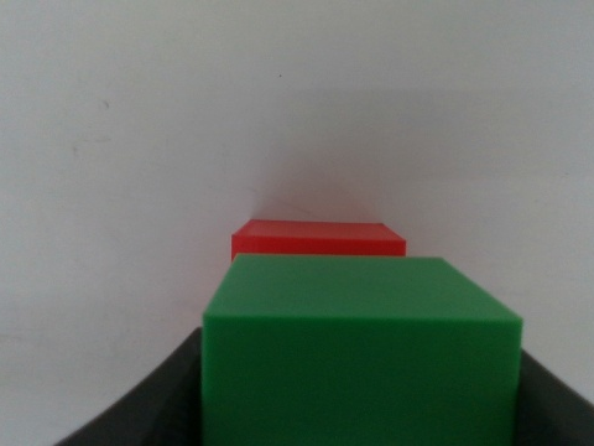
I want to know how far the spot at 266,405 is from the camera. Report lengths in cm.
9.7 centimeters

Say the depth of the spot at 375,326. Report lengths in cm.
9.7 centimeters

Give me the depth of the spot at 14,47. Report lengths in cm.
19.8 centimeters

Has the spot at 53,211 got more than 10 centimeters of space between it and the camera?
Yes

